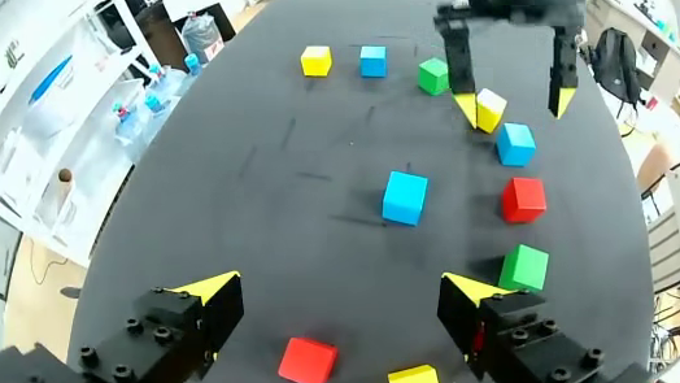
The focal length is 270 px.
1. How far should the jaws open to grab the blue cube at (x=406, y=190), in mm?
30 millimetres
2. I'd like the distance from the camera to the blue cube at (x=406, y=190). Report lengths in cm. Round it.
21 centimetres
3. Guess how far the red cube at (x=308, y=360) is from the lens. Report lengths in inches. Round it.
6 inches
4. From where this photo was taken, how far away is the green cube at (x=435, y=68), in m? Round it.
0.28 metres
